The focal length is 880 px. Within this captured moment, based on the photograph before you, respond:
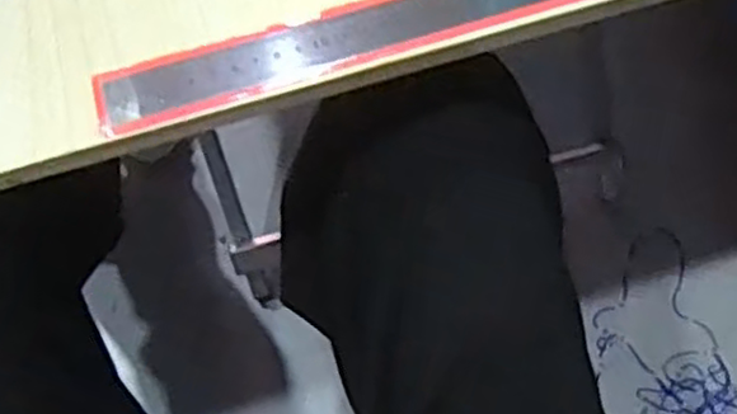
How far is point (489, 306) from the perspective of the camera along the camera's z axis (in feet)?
1.444

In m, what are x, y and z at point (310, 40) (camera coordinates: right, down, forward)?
(-0.026, -0.077, 0.403)

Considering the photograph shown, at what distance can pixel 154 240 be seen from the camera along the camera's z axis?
2.990 ft

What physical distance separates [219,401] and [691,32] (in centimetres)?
57.1

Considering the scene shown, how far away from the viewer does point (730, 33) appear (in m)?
0.801

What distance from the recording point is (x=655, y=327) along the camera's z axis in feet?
2.724

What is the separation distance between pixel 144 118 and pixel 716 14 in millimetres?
605

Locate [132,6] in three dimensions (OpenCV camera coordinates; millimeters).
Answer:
(-112, -95, 420)

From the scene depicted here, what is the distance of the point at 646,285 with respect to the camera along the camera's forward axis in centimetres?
84.5

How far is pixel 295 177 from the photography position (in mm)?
522

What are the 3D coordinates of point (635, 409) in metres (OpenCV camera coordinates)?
(0.245, 0.185, 0.798)

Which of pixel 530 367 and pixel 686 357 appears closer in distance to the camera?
pixel 530 367

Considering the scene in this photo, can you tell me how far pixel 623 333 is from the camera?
32.60 inches

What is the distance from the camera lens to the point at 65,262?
0.547m

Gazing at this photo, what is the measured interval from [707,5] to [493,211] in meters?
0.475

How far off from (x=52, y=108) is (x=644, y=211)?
61.7 centimetres

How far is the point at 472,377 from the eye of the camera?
440 millimetres

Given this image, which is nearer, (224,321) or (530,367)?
(530,367)

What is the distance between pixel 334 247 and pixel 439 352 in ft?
0.285

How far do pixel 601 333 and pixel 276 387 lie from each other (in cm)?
31.2
